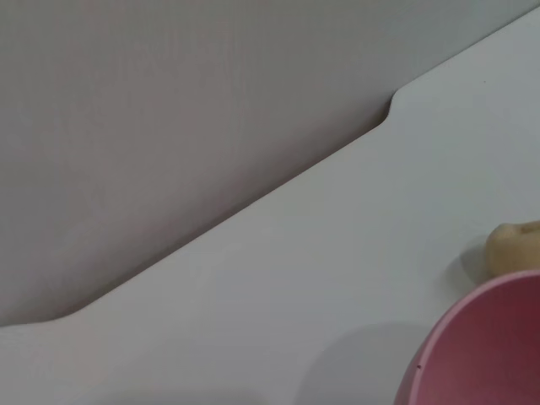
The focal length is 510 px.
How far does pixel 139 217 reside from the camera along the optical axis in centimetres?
35.7

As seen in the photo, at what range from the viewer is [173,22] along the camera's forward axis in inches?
11.22

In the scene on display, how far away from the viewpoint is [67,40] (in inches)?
9.86

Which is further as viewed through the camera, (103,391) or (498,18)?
(498,18)

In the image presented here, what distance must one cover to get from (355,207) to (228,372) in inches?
6.40

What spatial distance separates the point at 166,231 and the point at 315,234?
111mm

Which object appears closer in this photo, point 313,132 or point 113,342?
point 113,342

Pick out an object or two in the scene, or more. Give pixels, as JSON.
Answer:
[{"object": "pink bowl", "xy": [489, 355]}]

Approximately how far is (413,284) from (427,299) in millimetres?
13

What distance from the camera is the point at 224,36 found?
0.315 meters

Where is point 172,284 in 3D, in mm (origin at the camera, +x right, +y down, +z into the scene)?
(-62, 55, 350)

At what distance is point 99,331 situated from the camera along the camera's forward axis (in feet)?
1.071

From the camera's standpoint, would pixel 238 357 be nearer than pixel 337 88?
Yes

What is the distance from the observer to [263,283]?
1.154 ft

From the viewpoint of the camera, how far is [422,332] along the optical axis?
12.95 inches

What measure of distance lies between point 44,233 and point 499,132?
0.382 m

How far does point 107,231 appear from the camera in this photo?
0.343 metres

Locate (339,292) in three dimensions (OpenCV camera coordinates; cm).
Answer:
(5.1, 5.9, 34.8)
